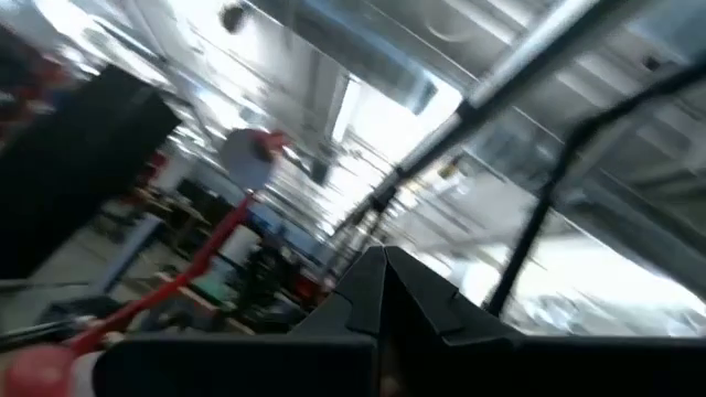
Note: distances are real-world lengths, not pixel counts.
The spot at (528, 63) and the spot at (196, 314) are 1.77 metres apart.
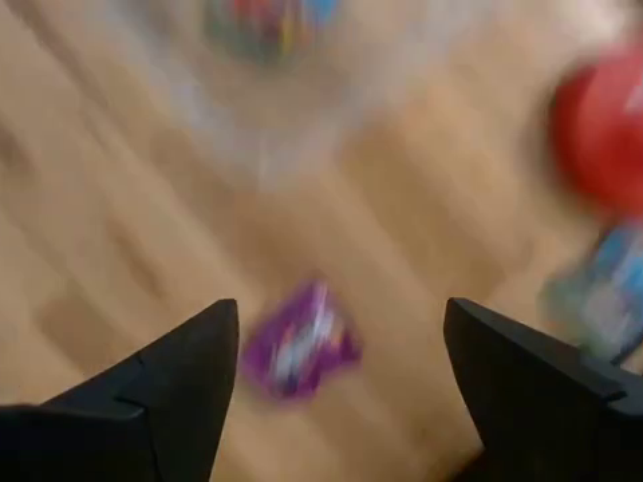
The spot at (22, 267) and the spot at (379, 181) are 0.28 metres apart.
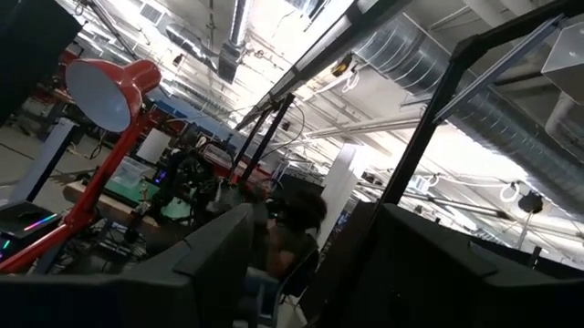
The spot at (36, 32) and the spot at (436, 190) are 5.72 metres apart.
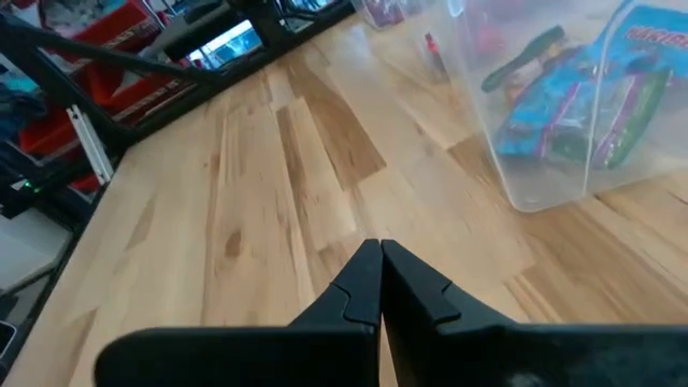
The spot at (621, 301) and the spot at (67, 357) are 0.42 metres apart.
